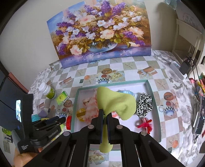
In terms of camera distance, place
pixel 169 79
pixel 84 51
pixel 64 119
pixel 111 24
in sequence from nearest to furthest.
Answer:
1. pixel 64 119
2. pixel 169 79
3. pixel 111 24
4. pixel 84 51

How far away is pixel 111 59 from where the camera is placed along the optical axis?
42.3 centimetres

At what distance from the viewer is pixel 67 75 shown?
45.1 centimetres

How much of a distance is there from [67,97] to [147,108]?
1.083 ft

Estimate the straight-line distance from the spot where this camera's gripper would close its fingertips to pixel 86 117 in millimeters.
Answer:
114

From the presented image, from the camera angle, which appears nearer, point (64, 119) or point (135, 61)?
point (64, 119)

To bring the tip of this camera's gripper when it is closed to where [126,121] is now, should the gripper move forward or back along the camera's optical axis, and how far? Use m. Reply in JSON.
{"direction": "forward", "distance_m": 0.110}

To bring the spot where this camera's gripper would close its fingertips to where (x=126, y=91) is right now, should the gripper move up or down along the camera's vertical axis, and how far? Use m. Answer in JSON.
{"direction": "up", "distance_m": 0.032}

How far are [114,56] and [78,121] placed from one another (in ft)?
1.252

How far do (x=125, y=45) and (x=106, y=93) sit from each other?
35.7cm

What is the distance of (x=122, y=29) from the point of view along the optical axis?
30.8 centimetres

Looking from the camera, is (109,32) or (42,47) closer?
(109,32)

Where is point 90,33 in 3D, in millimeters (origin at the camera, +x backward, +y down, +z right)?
(-340, -308, -72)

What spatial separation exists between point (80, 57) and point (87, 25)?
0.203 m

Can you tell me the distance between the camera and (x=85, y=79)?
0.388 metres

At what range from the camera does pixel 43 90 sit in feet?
1.000

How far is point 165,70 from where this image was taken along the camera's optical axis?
301mm

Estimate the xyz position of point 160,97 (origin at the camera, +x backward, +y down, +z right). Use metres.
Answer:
(-0.249, 0.029, 0.221)

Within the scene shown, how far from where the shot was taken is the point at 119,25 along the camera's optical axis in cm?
29.4

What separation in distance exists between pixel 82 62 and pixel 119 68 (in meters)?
0.247

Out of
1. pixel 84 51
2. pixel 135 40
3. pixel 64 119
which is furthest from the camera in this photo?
pixel 84 51

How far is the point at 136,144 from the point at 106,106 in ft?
0.246

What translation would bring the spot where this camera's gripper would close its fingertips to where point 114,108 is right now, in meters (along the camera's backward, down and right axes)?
(0.013, -0.010, 0.015)

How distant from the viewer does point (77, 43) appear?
0.382 meters

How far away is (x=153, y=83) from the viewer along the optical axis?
0.288 meters

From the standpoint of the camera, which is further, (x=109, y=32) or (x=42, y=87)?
(x=109, y=32)

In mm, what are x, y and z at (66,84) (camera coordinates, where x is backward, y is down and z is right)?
(-408, -34, -209)
